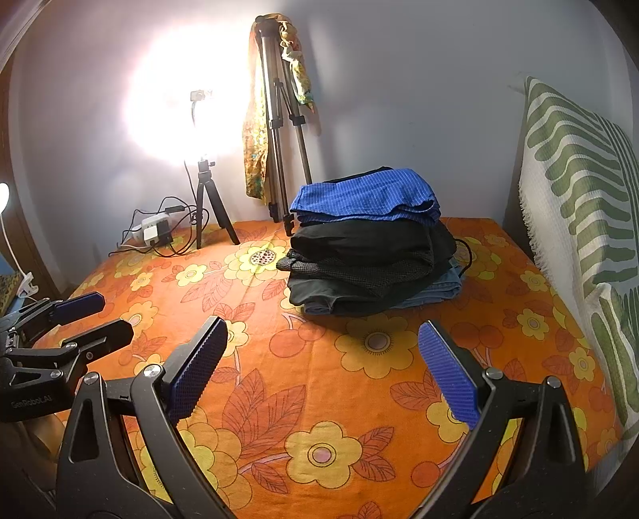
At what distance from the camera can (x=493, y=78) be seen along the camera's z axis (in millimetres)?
363

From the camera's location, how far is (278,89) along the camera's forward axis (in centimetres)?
41.3

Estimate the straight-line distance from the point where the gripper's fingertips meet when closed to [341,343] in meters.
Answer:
0.184

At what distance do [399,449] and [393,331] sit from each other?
0.158 metres

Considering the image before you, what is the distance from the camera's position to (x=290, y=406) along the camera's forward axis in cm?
22.5

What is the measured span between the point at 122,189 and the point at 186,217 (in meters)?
0.311

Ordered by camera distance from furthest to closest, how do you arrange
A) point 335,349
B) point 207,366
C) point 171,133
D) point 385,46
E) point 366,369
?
point 171,133
point 385,46
point 335,349
point 366,369
point 207,366

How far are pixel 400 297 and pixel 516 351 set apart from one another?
0.625ft

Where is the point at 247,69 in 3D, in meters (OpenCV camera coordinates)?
(-0.156, -0.387, 0.398)

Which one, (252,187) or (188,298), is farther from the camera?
(252,187)

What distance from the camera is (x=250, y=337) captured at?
311mm

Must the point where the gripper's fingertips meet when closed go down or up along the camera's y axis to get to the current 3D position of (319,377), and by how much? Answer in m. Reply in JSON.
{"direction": "down", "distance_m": 0.106}

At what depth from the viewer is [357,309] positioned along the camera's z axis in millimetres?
303

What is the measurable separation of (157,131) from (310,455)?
2.498ft

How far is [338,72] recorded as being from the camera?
42.8 cm

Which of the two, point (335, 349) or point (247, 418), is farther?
point (335, 349)

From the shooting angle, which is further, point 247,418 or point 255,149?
point 255,149

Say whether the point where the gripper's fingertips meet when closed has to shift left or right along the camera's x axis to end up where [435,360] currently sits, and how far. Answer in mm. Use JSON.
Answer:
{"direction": "right", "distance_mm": 48}

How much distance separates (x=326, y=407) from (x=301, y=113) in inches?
21.22

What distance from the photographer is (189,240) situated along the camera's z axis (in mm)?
585

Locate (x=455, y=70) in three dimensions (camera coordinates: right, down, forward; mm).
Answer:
(303, -411, 379)

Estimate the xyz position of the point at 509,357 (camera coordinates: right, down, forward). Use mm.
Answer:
(245, 136, 229)

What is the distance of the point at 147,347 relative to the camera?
291mm

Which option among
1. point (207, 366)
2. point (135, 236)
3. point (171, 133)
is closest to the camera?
point (207, 366)

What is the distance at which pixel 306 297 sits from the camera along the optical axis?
315mm

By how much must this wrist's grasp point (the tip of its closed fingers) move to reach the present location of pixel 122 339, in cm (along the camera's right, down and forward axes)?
(-12.6, 1.8, -2.0)

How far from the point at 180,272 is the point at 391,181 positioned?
0.446 metres
